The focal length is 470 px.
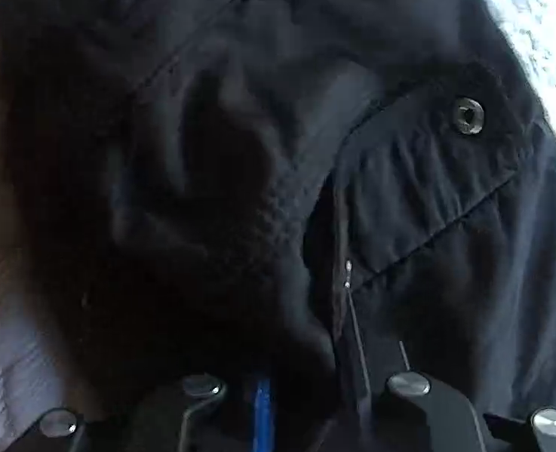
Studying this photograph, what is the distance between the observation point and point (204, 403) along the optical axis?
0.259ft

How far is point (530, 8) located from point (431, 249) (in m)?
0.509

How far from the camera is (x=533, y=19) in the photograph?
18.35 inches

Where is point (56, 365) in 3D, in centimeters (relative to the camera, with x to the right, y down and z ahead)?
(-6.6, 4.2, 12.3)

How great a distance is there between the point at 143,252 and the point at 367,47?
0.249 ft

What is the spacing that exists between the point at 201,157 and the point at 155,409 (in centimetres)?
5.2

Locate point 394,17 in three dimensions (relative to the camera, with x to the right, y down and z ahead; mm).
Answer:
(32, -57, 116)

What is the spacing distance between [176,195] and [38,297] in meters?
0.063

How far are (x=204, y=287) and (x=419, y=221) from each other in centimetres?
6.8

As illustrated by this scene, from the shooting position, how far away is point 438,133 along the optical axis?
13.2 cm

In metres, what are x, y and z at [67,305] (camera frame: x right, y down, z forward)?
(-0.062, 0.024, 0.126)

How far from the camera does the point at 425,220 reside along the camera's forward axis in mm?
132

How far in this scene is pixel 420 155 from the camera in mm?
132

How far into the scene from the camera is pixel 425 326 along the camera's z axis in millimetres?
135

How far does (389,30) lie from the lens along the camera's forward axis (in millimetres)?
116

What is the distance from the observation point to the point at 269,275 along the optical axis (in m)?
0.096

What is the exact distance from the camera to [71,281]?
0.127 metres
